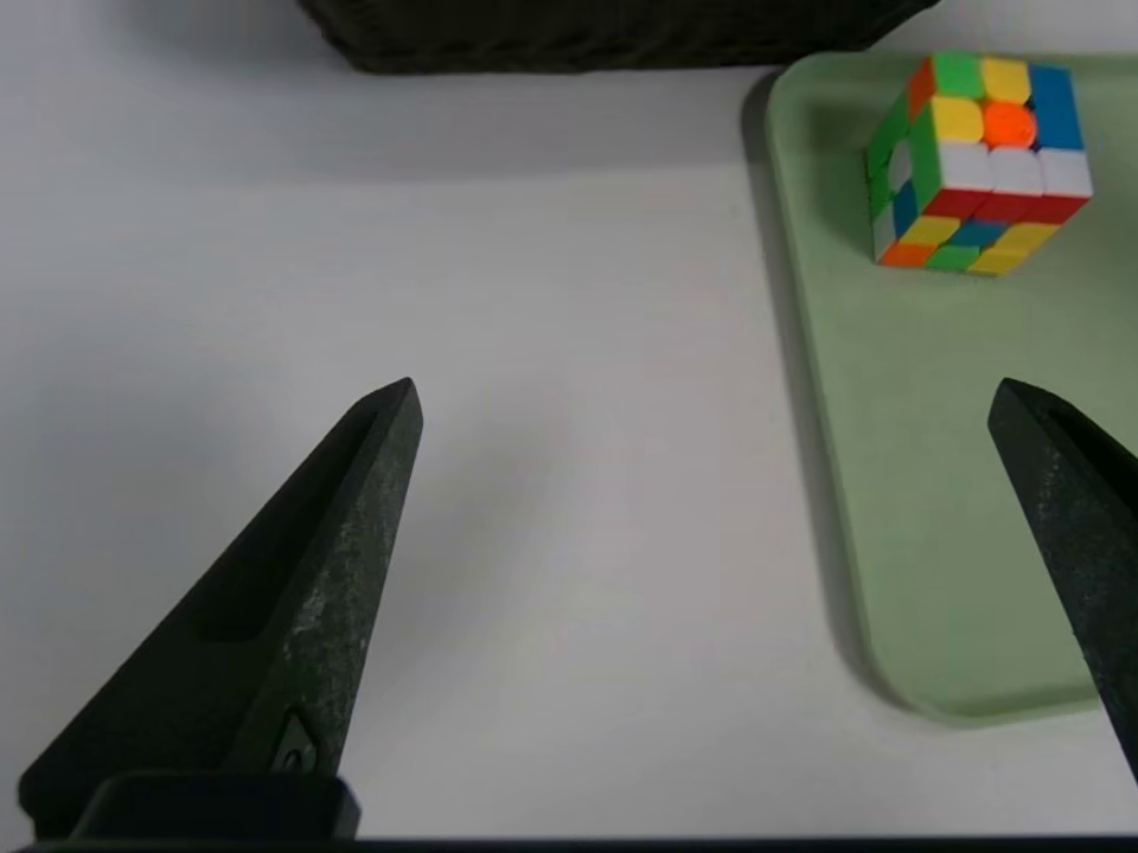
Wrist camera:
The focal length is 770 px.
Q: Report the point-to-point distance between the puzzle cube at (978, 175) and the dark basket at (403, 37). Roughly is fine. Write numbers in words.
A: eight inches
Q: will need to grip the puzzle cube, how wide is it
Roughly is fine. Write numbers in words.
A: three inches
